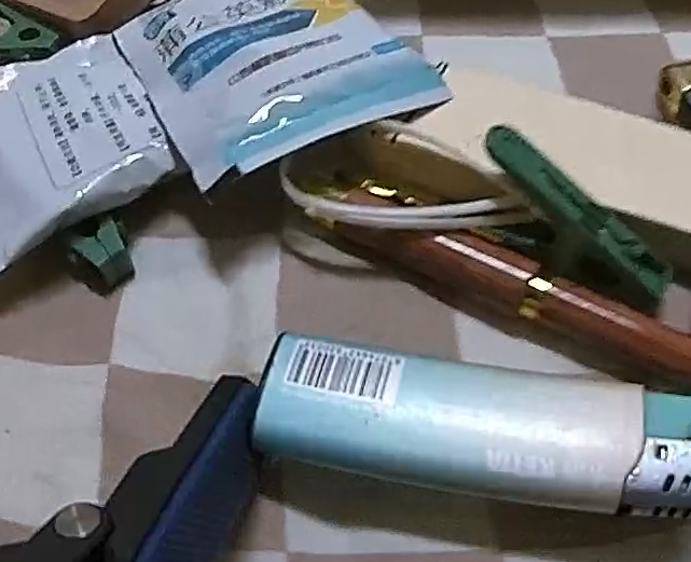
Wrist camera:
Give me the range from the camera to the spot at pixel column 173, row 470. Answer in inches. Somewhere near 3.6 in.
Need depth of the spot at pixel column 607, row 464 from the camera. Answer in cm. 9.8 cm or so.
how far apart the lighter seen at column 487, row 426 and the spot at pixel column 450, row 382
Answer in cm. Just about 1.0 cm.
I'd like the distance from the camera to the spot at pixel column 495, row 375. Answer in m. It's about 0.111 m away.
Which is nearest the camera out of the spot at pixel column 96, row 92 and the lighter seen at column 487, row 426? The lighter seen at column 487, row 426, it seems.
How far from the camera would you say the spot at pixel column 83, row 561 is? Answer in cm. Looks like 7.4 cm.
